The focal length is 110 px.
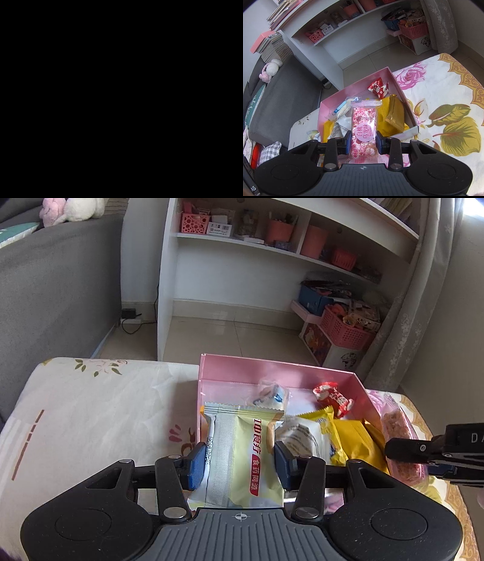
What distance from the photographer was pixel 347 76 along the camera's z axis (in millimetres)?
1087

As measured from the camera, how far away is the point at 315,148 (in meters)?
0.08

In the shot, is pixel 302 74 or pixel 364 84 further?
pixel 302 74

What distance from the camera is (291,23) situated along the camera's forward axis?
41.4 cm

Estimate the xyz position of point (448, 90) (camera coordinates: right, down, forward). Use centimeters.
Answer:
(21.3, -4.2, 22.4)

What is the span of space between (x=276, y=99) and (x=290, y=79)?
0.24m

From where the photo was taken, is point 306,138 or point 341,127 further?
point 306,138

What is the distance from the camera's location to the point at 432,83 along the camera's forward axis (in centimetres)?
25.6

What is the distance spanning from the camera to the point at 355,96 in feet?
1.20

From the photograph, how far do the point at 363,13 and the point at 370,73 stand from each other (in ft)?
1.73

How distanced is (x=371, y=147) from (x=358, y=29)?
1.10 metres

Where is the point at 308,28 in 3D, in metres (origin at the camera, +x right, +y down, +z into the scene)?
(-0.473, -0.655, 0.681)

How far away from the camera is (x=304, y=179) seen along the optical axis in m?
0.04

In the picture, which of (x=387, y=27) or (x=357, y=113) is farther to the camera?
(x=387, y=27)

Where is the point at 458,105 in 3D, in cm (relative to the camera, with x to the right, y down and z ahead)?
(22.1, -0.3, 19.2)

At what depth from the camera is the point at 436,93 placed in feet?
0.78

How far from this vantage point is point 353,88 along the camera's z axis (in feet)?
1.15

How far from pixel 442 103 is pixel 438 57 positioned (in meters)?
0.19

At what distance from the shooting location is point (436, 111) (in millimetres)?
217

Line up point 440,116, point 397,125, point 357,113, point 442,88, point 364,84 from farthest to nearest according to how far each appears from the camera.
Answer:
point 364,84 → point 442,88 → point 440,116 → point 397,125 → point 357,113

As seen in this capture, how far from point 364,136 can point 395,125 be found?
77 mm

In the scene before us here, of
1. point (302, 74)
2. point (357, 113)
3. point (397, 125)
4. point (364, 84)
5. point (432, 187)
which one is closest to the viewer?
point (432, 187)

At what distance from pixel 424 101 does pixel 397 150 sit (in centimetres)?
21.2
